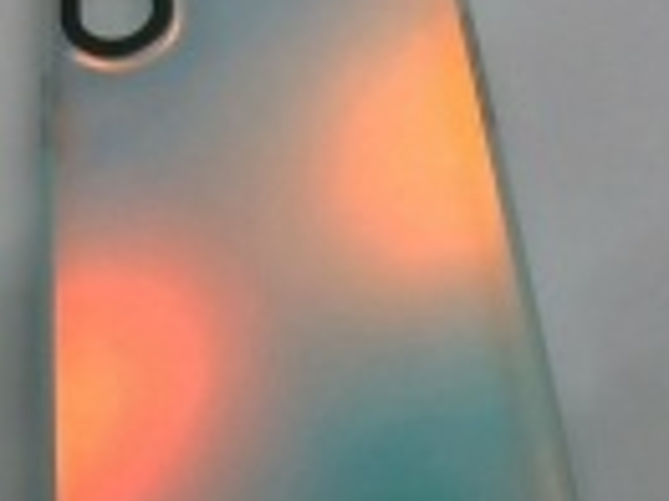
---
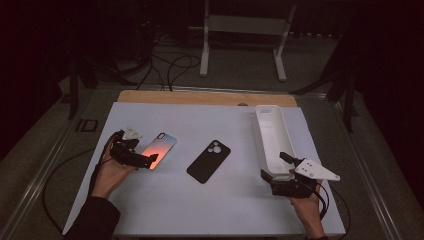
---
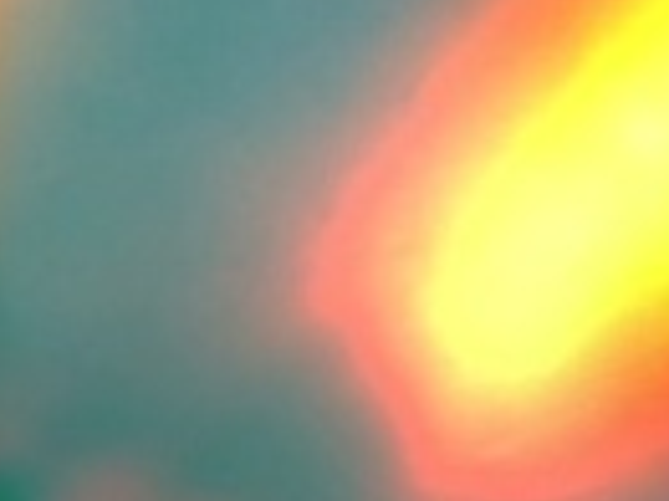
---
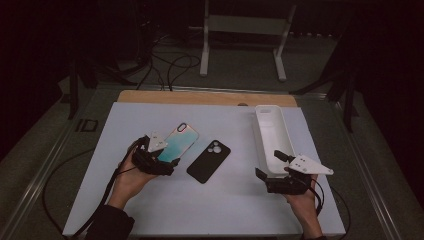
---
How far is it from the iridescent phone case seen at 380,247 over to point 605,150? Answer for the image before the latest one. around 0.019 m
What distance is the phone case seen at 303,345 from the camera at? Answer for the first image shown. around 0.163 m
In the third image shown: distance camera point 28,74 around 0.083 m
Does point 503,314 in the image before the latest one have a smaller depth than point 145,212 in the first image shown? yes
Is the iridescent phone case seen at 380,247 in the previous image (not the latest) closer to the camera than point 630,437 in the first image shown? yes
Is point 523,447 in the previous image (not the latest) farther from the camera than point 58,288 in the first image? no
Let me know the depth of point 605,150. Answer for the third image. around 0.086 m
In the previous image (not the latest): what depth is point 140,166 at around 0.082 m
